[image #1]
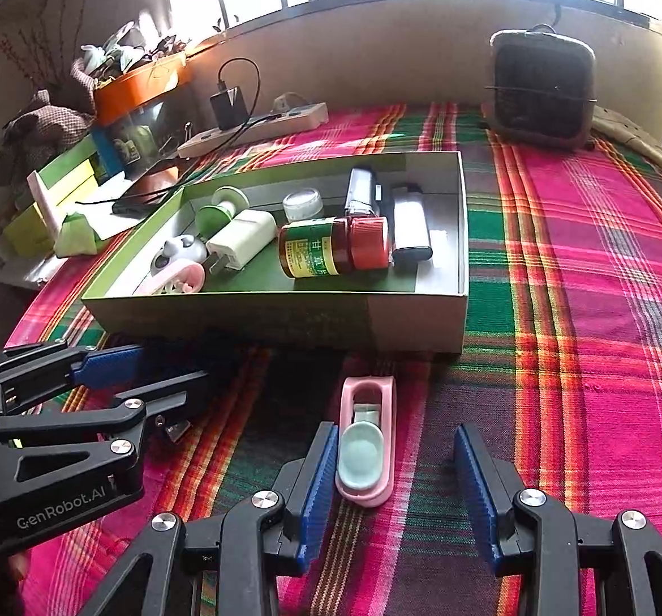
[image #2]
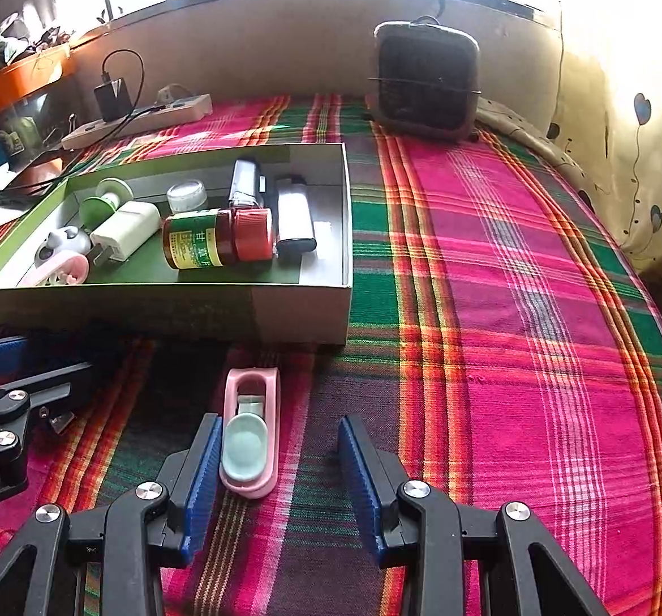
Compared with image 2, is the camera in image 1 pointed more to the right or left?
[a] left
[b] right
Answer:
[a] left
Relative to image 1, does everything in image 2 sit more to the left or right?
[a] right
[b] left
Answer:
[b] left
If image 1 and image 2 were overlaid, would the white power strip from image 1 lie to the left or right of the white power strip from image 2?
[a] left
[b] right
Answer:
[b] right
